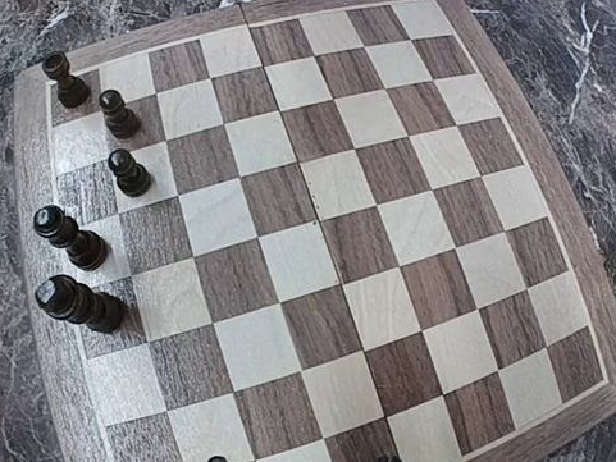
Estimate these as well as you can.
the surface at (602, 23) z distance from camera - 32 centimeters
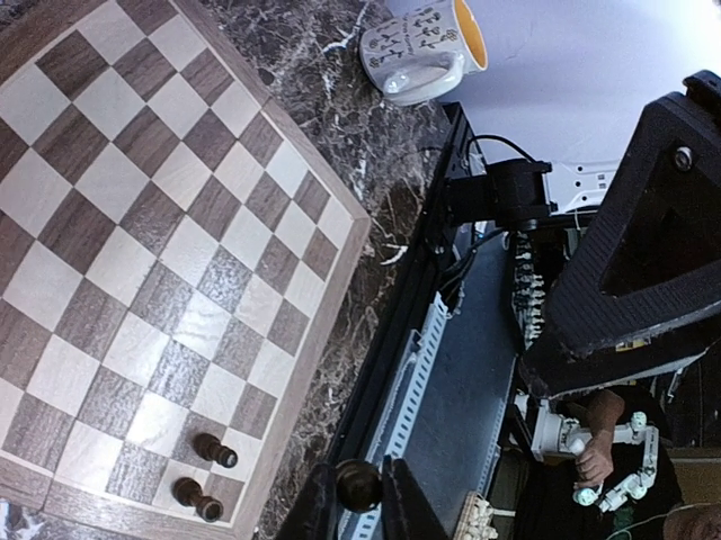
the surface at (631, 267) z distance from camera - 8 centimeters
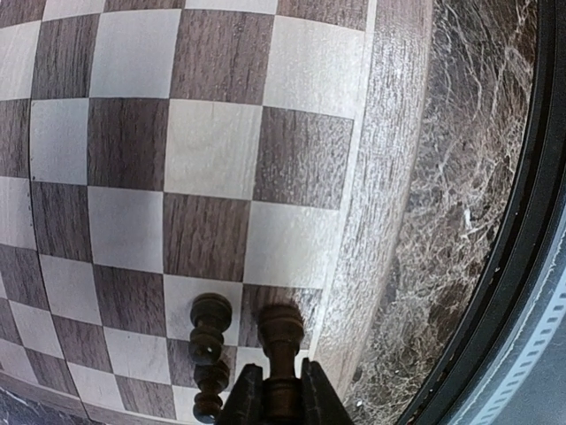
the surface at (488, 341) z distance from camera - 16 centimeters
